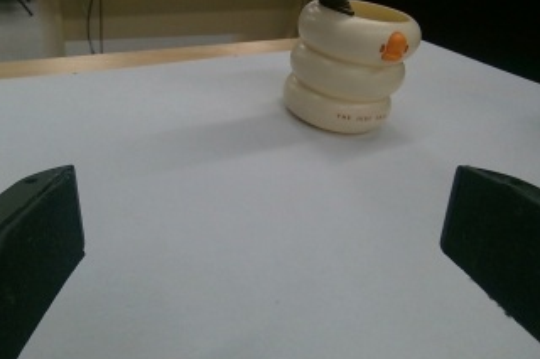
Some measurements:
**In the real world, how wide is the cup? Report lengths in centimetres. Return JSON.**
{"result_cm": 10.1}

